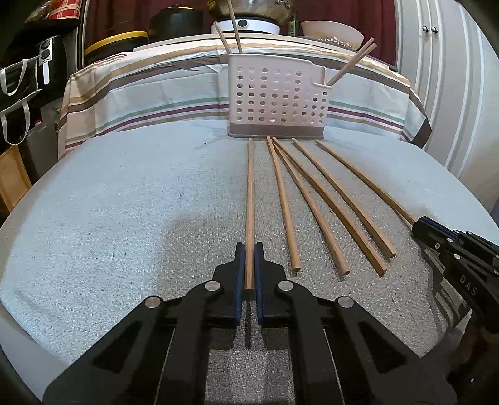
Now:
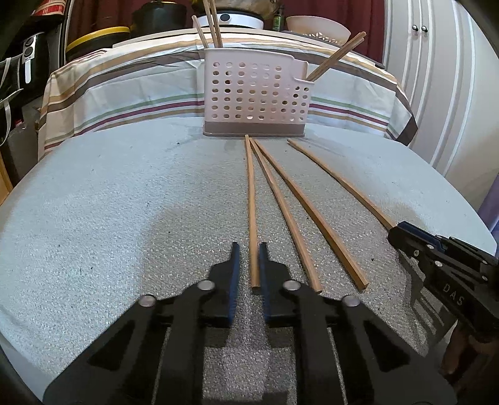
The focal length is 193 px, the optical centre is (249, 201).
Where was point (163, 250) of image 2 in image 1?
[198, 237]
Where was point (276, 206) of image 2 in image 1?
[301, 200]
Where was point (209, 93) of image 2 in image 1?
[233, 96]
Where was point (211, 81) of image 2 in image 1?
[236, 85]
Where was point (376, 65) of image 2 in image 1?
[390, 69]
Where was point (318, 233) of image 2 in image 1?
[340, 224]
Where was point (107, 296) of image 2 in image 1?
[141, 279]
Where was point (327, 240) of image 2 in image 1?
[348, 230]
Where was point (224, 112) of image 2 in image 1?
[248, 115]
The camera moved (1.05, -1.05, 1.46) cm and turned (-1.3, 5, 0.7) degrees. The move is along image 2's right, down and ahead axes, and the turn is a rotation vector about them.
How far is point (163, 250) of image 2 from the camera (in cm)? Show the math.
Match in image 1: (198, 237)
Lens distortion: too large to triangulate
Depth ≈ 12.7 cm
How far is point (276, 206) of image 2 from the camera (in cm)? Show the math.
Match in image 1: (301, 200)
Lens distortion: small
With the camera's turn undone = (301, 200) rotated by (1.3, -5, -0.7) degrees = (283, 195)
Shift in y = 195 - 206 = -11 px
Pixels from centre = 195 - 201 = -6 px
Depth = (focal length × move down - pixels from centre × move ahead) / shift = (193 × (-1.05) - (-6) × 1.46) / (-11) = (-202.65 - (-8.76)) / (-11) = -193.89 / (-11) = 17.6 cm
